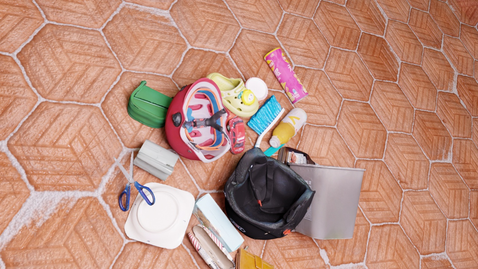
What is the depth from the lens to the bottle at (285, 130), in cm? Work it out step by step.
Edges: (303, 110), (272, 147)
Actual span parallel to the image plane ≈ 17.0 cm
Apparent span = √((303 − 272)² + (147 − 110)²) = 48 px
Focal length ≈ 340 px
Depth = focal length × actual span / apparent span = 340 × 17.0 / 48 = 120.4 cm
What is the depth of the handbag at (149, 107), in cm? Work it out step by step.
Edges: (130, 95), (166, 114)
Actual span parallel to the image plane ≈ 12.2 cm
Apparent span = √((166 − 130)² + (114 − 95)²) = 41 px
Depth = focal length × actual span / apparent span = 340 × 12.2 / 41 = 101.2 cm
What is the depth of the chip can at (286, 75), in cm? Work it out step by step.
Edges: (270, 50), (301, 99)
Actual span parallel to the image plane ≈ 21.6 cm
Apparent span = √((301 − 270)² + (99 − 50)²) = 58 px
Depth = focal length × actual span / apparent span = 340 × 21.6 / 58 = 126.6 cm
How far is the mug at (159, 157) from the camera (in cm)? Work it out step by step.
Edges: (138, 150), (173, 169)
Actual span parallel to the image plane ≈ 10.9 cm
Apparent span = √((173 − 138)² + (169 − 150)²) = 40 px
Depth = focal length × actual span / apparent span = 340 × 10.9 / 40 = 92.7 cm
